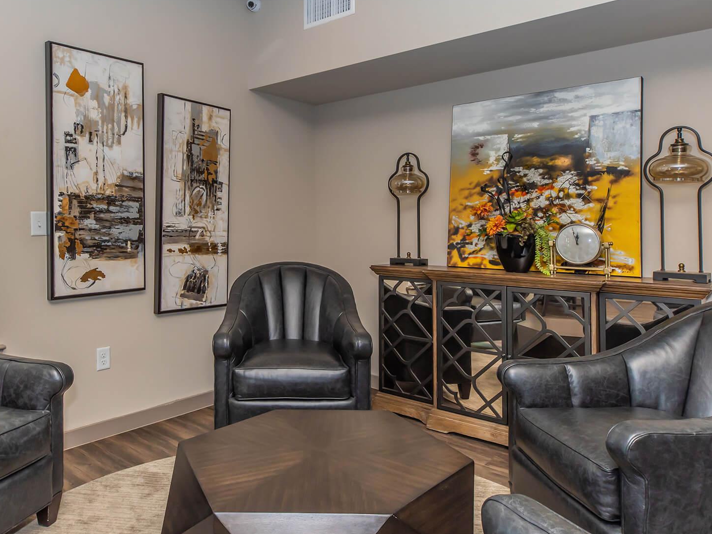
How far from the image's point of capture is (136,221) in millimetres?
3037

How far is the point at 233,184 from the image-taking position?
368 cm

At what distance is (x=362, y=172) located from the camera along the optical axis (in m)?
4.11

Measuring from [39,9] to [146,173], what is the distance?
3.32 feet

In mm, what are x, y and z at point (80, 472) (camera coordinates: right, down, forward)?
(-1307, 969, 2516)

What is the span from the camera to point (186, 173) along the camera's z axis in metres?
3.33

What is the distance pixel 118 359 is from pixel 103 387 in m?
0.17

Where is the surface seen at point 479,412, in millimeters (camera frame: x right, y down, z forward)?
(650, 779, 3161)

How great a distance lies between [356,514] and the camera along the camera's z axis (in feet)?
4.59

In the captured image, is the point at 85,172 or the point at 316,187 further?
the point at 316,187

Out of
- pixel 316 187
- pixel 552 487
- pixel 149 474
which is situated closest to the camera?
pixel 552 487

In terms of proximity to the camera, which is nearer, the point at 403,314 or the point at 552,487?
the point at 552,487

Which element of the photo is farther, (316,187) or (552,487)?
(316,187)

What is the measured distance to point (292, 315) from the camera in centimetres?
336

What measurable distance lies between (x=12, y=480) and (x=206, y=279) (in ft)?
6.10

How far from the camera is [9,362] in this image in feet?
6.37

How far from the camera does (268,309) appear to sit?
3.31m

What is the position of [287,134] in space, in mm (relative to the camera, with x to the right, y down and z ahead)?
(-538, -1020, 4115)

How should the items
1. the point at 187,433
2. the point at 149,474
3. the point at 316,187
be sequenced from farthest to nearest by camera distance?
the point at 316,187
the point at 187,433
the point at 149,474

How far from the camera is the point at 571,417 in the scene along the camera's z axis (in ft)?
6.82

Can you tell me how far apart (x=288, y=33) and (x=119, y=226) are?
66.4 inches

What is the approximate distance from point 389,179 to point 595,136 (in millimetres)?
1297

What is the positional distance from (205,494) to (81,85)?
227cm
